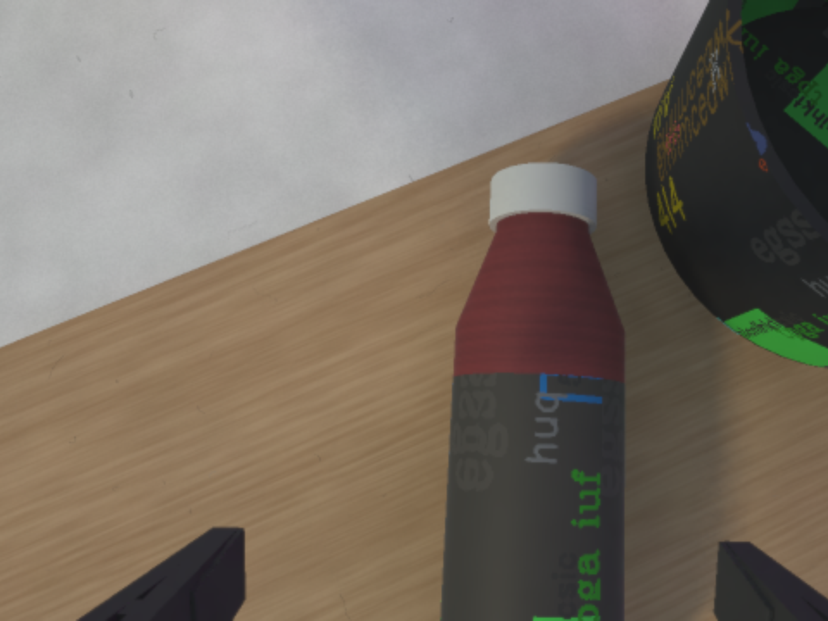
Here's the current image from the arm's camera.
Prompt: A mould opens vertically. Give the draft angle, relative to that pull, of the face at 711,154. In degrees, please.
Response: approximately 2 degrees

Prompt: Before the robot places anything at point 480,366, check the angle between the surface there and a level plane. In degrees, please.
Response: approximately 45 degrees

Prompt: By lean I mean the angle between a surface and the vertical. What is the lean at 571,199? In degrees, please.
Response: approximately 65 degrees

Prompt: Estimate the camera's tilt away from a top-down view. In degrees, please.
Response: approximately 11 degrees

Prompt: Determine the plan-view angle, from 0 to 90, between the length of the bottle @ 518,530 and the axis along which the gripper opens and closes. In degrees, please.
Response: approximately 89 degrees

